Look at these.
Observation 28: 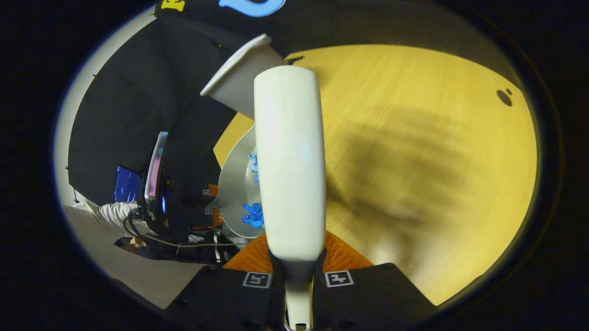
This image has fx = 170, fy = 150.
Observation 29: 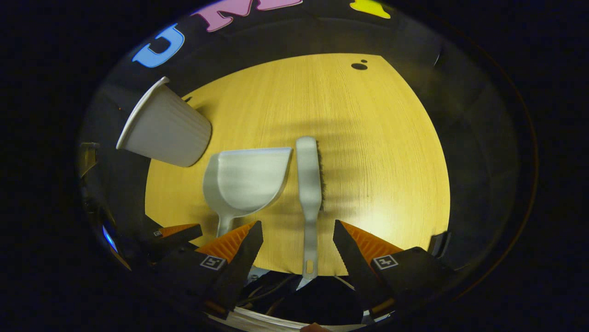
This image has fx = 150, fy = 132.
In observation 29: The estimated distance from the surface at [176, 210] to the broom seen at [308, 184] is 17.6 inches.
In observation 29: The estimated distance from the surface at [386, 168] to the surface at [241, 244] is 10.6 inches.
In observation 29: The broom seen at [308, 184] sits 9.4 inches from the camera.
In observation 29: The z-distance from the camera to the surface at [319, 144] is 11.4 inches.
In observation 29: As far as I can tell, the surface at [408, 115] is 9.9 inches from the camera.
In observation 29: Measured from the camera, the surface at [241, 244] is 4.0 inches away.
